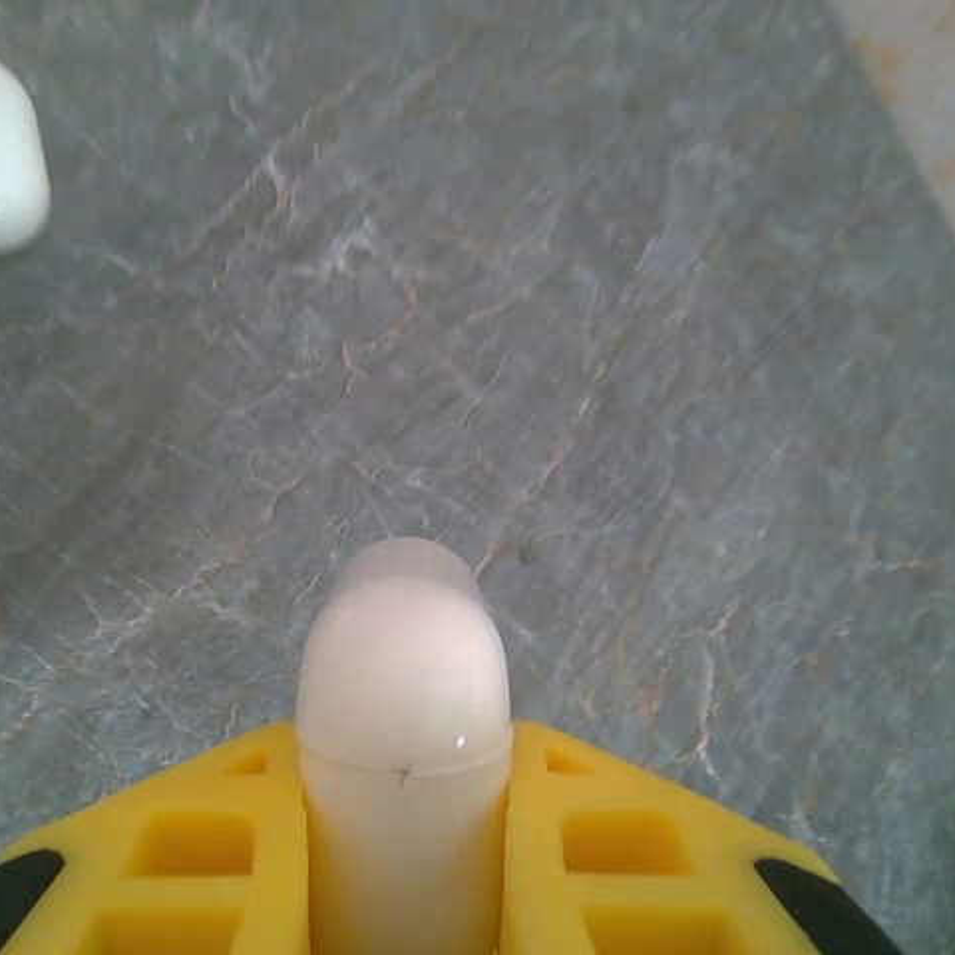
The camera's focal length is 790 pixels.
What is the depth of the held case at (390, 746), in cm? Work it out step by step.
True size: about 2.0 cm
Edge pixels: (299, 746), (512, 746)
Size in pixels = 512 - 299 = 213 px
Depth = focal length * true size / size in pixels = 790 * 2.0 / 213 = 7.4 cm
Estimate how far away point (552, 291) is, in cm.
26.1
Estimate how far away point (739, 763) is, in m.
0.255
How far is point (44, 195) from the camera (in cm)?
17.3
